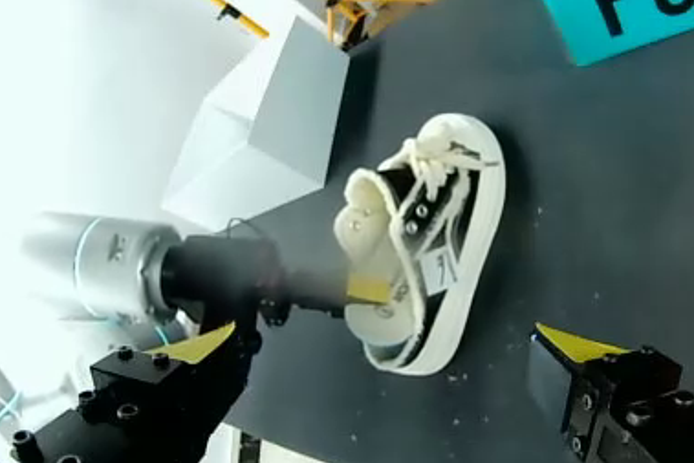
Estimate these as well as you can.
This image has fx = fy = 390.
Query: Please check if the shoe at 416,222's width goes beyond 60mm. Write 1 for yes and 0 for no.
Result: 1
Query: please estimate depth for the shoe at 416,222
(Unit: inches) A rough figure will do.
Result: Roughly 12in from the viewpoint.
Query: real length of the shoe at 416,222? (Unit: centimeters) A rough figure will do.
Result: About 24cm.
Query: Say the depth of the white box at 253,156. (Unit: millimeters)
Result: 509mm, roughly.
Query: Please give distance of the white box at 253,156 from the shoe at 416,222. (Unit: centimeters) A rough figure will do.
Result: I get 30cm.
